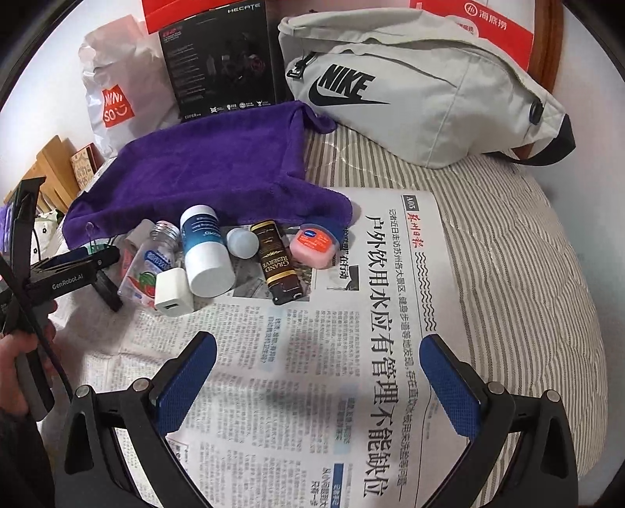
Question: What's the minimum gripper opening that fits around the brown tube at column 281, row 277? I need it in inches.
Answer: 0.8

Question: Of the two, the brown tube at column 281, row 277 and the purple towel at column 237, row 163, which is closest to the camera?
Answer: brown tube

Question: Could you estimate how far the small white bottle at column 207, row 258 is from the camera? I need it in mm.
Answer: 157

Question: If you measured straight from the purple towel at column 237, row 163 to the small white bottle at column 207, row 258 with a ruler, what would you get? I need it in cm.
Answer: 16.6

